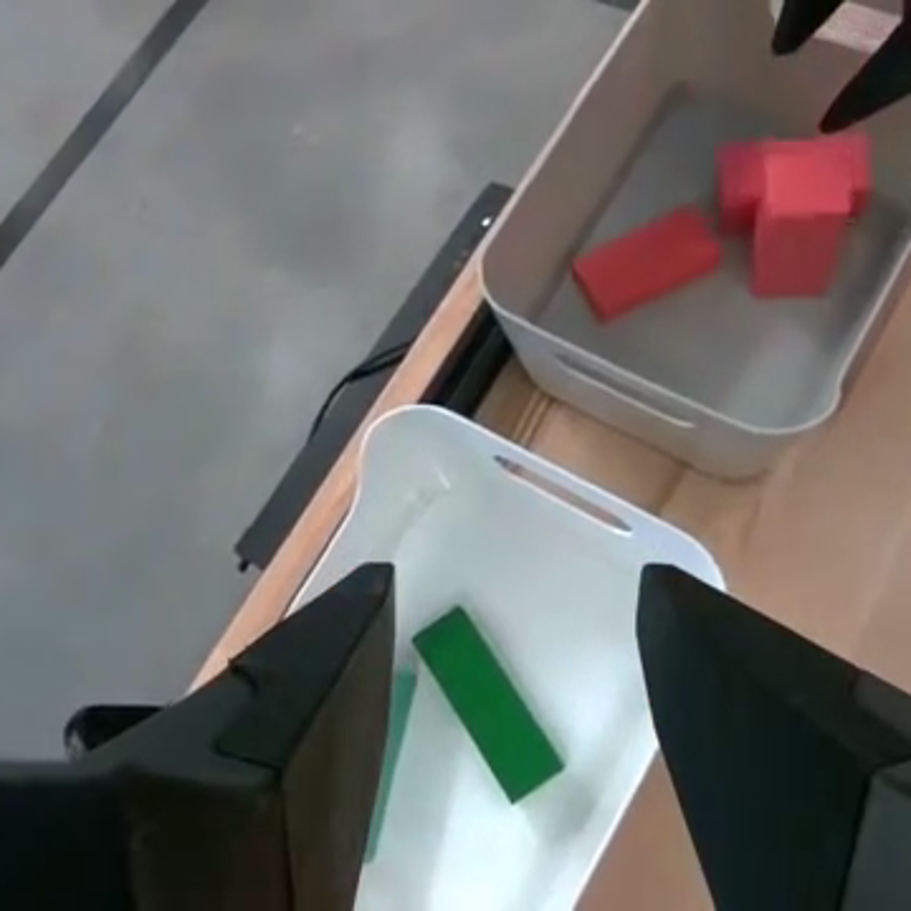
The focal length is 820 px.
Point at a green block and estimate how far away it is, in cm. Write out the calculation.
Location: (509, 737)
Edge pixels: (435, 623), (539, 785)
Size in the image = sqrt((539 - 435)^2 + (785 - 623)^2) = 193 px
Physical size ≈ 7.3 cm
Depth = focal length * physical size / size in the image = 820 * 7.3 / 193 = 31.0 cm
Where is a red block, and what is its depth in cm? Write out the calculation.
Location: (644, 264)
Edge pixels: (582, 294), (712, 231)
Size in the image = sqrt((712 - 582)^2 + (294 - 231)^2) = 144 px
Physical size ≈ 6.5 cm
Depth = focal length * physical size / size in the image = 820 * 6.5 / 144 = 37.0 cm
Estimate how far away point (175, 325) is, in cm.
142.1
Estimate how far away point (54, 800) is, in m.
0.034
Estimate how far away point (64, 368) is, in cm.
143.5
